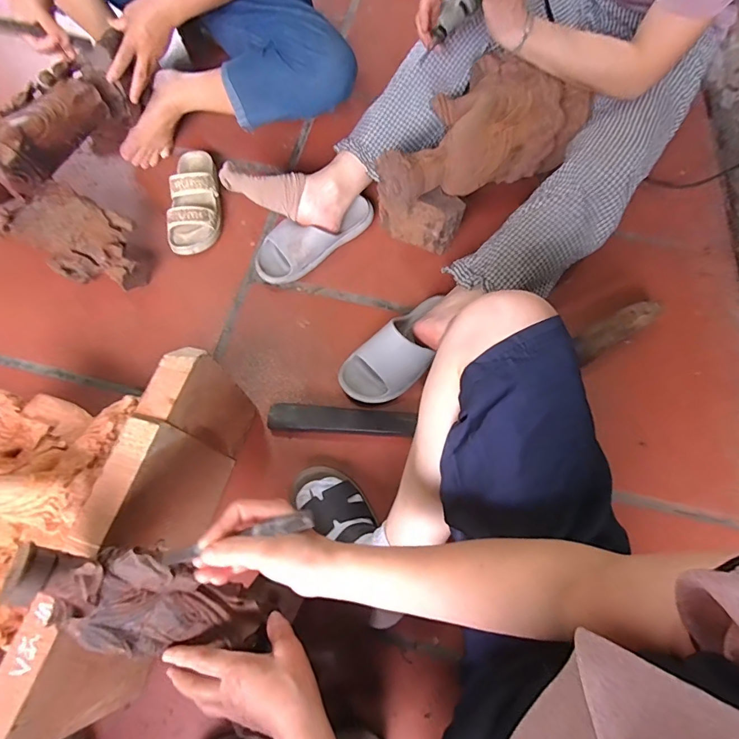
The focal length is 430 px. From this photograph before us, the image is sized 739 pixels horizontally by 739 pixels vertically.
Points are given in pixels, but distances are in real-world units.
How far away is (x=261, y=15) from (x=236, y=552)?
861mm

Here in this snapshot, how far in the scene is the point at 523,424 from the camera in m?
0.401

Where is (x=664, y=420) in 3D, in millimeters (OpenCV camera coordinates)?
(496, 85, 726)

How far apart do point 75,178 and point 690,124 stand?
1.328 metres

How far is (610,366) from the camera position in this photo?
2.497 ft

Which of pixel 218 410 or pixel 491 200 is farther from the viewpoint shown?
pixel 491 200

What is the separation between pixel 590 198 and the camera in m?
0.694

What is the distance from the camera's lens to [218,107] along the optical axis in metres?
0.853

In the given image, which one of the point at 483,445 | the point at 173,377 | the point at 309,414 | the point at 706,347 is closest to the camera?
the point at 483,445

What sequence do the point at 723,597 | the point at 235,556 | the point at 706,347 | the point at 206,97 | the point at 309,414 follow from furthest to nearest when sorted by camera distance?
the point at 206,97 > the point at 706,347 > the point at 309,414 > the point at 235,556 > the point at 723,597

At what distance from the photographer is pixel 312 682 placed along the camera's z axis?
0.390 meters

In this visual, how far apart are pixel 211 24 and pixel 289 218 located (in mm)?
445

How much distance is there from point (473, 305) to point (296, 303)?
1.369 ft

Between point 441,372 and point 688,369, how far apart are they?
0.551 metres

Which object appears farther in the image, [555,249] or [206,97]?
[206,97]

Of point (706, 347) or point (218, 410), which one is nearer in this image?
point (218, 410)

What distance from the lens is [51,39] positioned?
0.702 metres

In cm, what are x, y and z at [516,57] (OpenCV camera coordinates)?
(23.2, -49.3, 68.3)

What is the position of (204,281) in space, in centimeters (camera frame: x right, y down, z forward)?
(-31.6, -16.8, 82.8)

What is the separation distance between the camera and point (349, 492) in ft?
2.074

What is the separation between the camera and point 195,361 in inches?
20.22

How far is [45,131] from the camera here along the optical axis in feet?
2.278

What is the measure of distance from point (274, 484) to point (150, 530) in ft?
0.696
